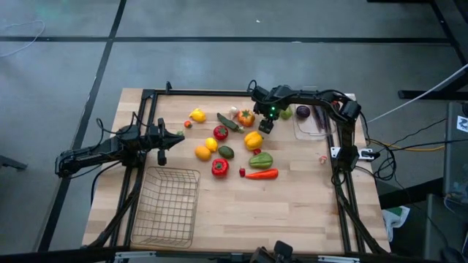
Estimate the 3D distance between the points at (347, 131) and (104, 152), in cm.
86.5
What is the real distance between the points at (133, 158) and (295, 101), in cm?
66.1
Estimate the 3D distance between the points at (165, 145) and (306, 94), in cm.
54.1
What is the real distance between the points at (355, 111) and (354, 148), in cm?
23.4
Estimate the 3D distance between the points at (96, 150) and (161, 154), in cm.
24.8
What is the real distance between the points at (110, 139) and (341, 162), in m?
0.90
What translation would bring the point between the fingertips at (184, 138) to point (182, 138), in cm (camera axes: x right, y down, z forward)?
-0.7, 0.0, -0.7
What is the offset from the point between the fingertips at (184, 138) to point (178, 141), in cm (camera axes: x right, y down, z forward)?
-2.0, 1.1, -1.3
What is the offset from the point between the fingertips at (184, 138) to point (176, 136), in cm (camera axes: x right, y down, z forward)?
-3.0, -0.9, -0.9
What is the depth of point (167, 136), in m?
0.90
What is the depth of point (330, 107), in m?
0.74
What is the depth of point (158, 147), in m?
0.89
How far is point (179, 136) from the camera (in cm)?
91.3
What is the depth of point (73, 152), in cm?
85.8
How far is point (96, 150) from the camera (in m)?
0.86
